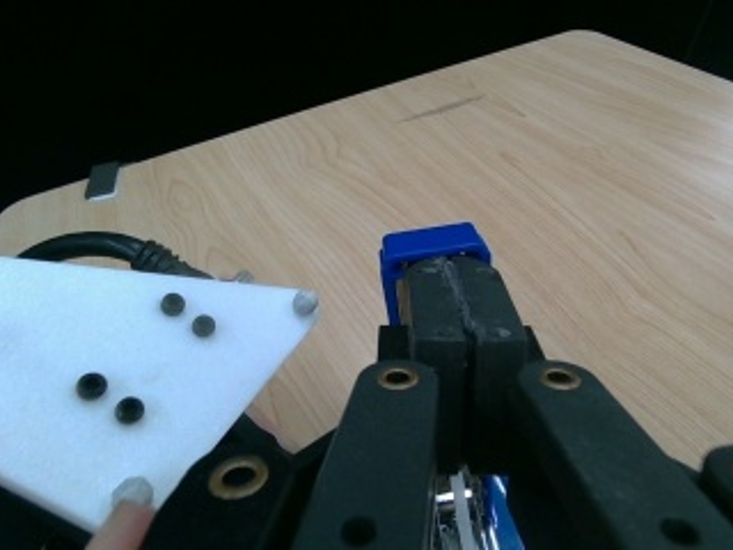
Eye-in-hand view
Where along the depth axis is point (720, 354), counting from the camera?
0.229m

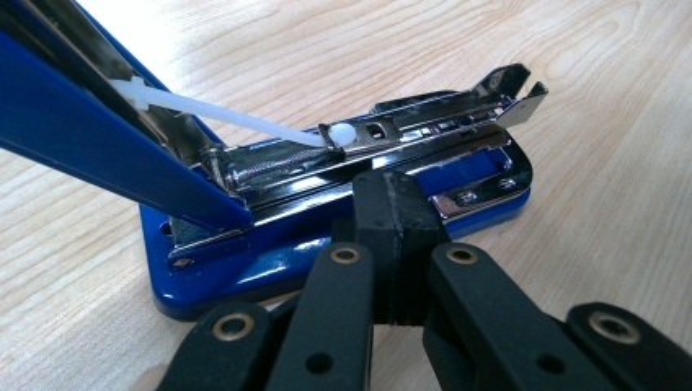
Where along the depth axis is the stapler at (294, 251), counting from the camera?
0.104m

